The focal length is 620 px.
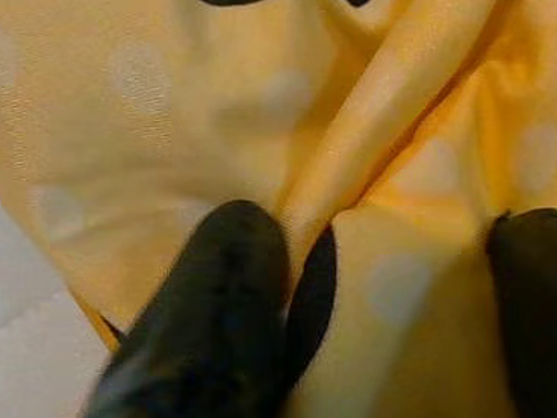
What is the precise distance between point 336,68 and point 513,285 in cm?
4.5

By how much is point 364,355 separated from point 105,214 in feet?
0.15

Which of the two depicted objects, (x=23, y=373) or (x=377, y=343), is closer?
(x=377, y=343)

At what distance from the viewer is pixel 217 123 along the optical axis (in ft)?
0.31

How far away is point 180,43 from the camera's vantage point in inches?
3.57

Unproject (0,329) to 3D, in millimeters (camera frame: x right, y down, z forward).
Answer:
(-52, 22, 122)

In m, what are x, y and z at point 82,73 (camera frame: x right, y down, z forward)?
(-0.028, -0.019, 0.089)

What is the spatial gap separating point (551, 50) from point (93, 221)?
0.08 metres

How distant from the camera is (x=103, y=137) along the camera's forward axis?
0.09 m

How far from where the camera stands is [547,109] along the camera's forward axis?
94 millimetres

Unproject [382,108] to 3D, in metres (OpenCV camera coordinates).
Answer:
(0.016, -0.015, 0.091)

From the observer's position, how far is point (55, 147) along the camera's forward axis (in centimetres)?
9.4

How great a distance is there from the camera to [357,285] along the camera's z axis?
0.271 ft

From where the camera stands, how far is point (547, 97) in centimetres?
9.4

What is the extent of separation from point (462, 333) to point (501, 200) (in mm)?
24

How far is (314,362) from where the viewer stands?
78mm

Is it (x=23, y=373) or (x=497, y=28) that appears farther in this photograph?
(x=23, y=373)

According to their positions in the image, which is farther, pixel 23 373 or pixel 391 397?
pixel 23 373

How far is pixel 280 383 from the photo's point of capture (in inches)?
2.96

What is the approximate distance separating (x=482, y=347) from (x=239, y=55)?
57 millimetres

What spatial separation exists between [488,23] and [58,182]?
0.237 ft
